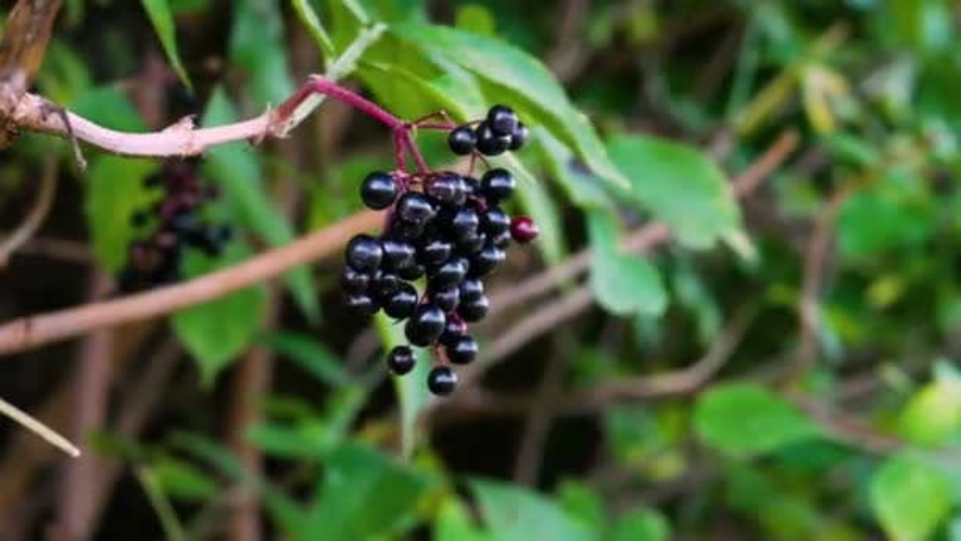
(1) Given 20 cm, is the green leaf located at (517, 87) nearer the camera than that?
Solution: No
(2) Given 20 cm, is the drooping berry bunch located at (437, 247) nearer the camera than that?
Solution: No
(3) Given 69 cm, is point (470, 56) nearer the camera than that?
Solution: Yes
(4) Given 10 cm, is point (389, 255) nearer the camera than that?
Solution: No
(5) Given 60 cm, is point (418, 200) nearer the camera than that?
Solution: Yes
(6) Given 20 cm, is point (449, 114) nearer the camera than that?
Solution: No
